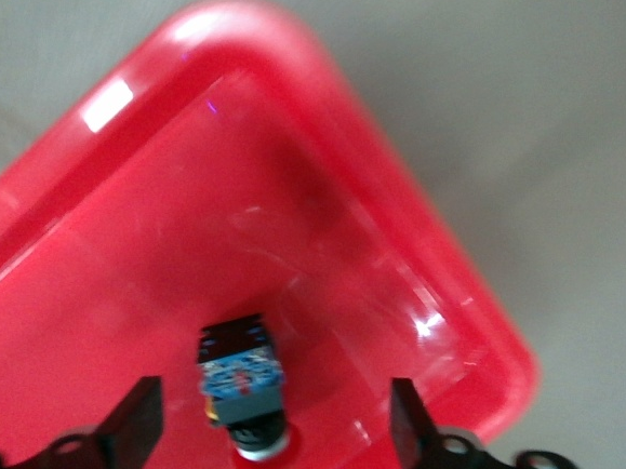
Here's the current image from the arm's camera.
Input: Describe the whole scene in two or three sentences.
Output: A shiny red plastic tray with rounded corners sits on a plain grey surface. Inside it lies a small device with a black end, a blue patterned section, a grey section and a silvery ring. Two dark gripper fingers reach in from the bottom edge of the view.
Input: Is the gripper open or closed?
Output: Open
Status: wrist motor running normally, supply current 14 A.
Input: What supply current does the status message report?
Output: The status message reports a supply current of 14 A.
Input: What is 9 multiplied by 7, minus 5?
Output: 58
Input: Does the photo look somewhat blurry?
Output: Yes, the photo looks somewhat blurry.
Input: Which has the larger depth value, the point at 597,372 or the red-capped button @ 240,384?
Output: point at 597,372
